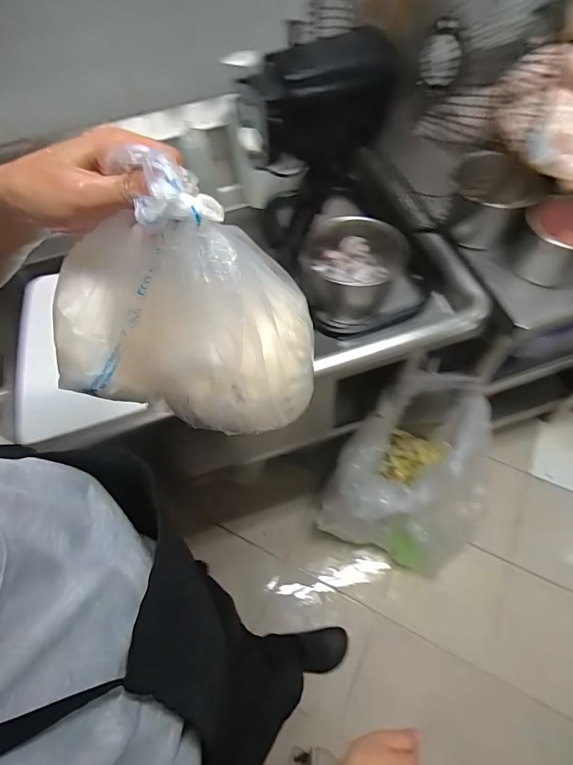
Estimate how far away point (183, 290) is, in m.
0.234
